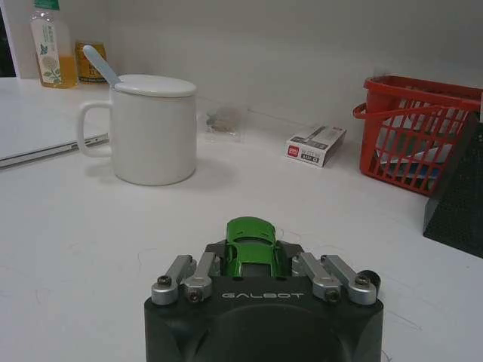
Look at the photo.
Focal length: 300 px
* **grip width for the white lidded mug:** 11 cm
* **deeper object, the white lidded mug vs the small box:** the small box
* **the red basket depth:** 32 cm
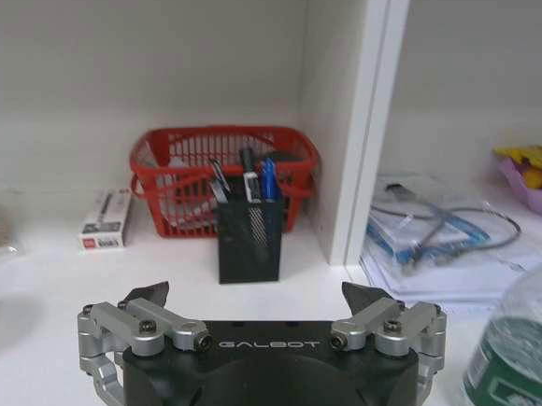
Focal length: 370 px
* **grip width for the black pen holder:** 7 cm
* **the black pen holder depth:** 40 cm
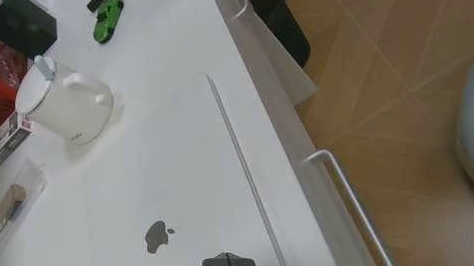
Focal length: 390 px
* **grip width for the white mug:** 12 cm
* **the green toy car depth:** 61 cm
